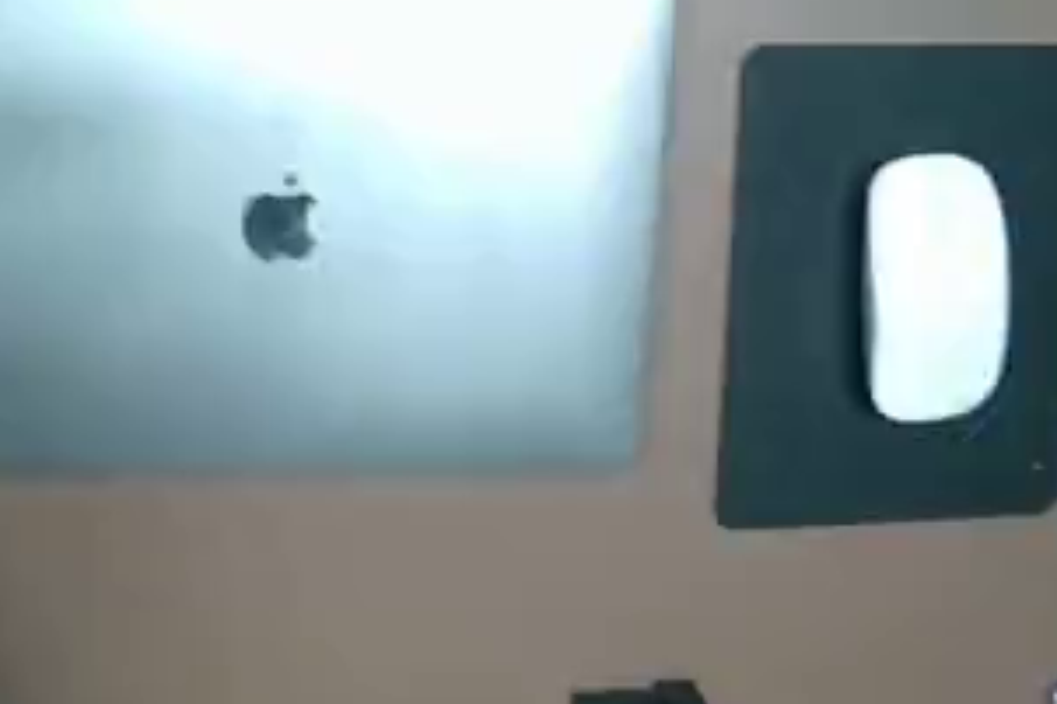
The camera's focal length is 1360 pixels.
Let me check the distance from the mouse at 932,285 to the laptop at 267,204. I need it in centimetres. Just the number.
27.1
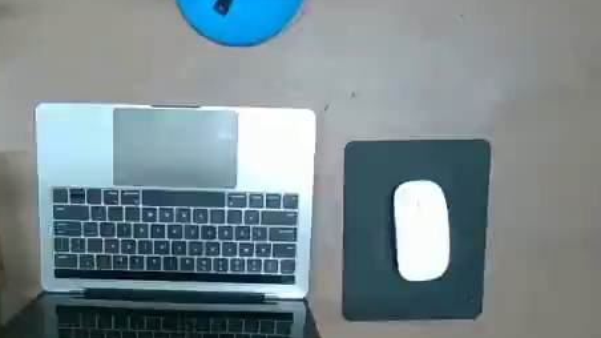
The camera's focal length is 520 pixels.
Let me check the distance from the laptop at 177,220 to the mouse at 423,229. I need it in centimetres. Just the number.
26.9
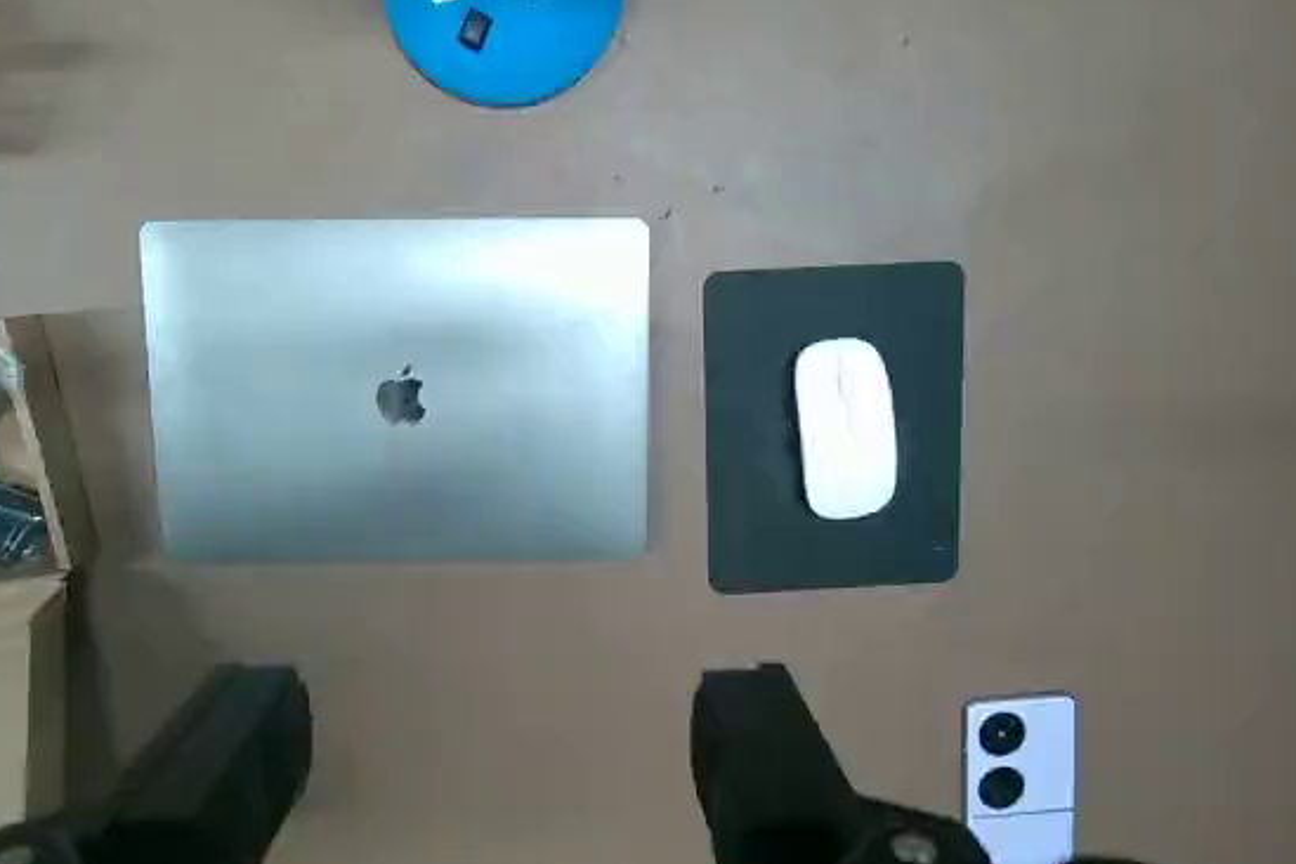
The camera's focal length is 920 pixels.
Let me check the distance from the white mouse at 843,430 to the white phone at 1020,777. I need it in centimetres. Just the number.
28.3
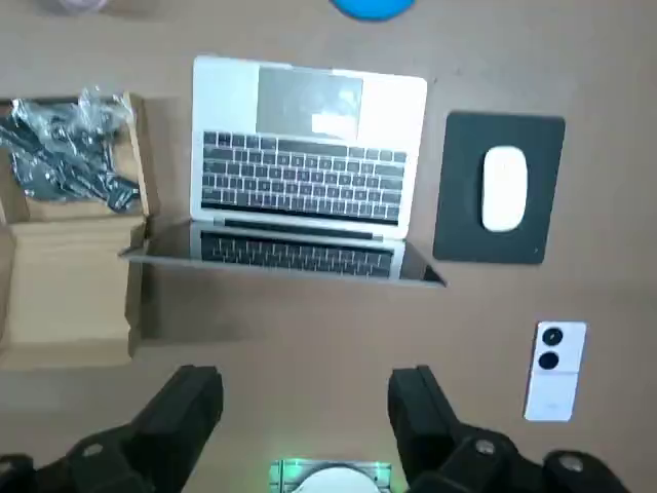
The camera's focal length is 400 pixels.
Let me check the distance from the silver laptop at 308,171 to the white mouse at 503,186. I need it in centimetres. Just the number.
26.2
